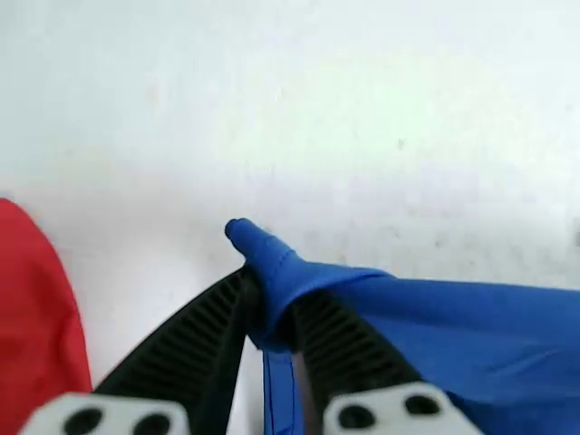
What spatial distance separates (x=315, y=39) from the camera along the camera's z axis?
40.3 centimetres

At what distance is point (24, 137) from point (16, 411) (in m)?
0.241

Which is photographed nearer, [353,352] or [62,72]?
[353,352]

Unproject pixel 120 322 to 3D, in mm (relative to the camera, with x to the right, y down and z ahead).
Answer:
(-129, 80, 315)

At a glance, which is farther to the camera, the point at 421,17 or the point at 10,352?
the point at 421,17

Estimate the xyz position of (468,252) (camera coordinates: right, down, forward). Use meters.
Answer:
(0.138, 0.027, 0.317)

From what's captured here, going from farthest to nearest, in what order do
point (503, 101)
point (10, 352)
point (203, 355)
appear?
point (503, 101) > point (10, 352) > point (203, 355)

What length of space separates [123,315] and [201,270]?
0.067 meters

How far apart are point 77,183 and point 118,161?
39 mm

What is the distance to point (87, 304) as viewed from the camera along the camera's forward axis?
32.1 cm

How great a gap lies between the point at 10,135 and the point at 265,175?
0.816 feet

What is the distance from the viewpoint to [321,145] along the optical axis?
1.179ft

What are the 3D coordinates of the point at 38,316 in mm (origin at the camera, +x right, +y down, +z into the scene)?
(-181, 72, 295)

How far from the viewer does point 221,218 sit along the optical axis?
0.340 m

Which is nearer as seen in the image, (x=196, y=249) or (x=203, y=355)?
(x=203, y=355)

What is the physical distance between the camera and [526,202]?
1.082 ft

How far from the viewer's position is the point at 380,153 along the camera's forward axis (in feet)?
1.156

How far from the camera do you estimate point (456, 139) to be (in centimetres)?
35.3

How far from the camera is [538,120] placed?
35.6 cm

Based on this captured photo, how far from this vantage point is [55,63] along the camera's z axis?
1.365ft

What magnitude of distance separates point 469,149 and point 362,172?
93mm

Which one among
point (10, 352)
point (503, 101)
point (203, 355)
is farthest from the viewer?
point (503, 101)

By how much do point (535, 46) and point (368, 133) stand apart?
0.601 feet
